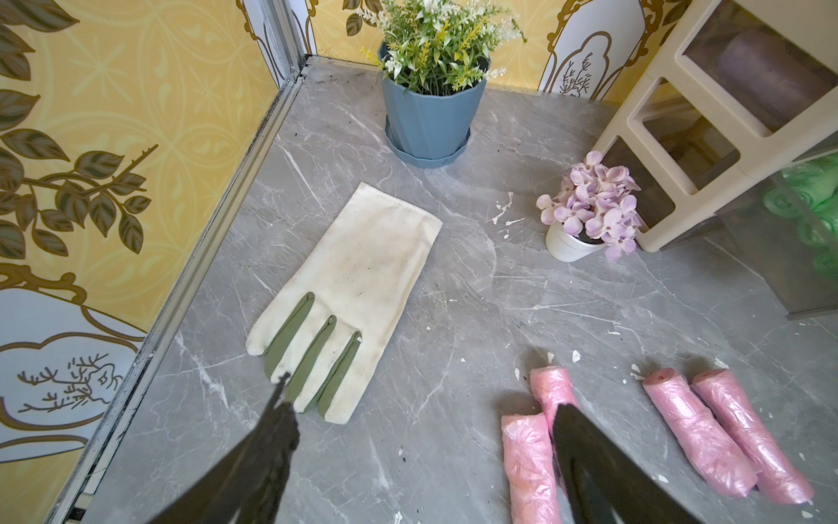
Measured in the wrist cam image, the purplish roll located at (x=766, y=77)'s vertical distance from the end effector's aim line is ten centimetres up.
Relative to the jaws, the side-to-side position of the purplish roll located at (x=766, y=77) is thirty centimetres to the right.
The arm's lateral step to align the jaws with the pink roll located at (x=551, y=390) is twelve centimetres to the right.
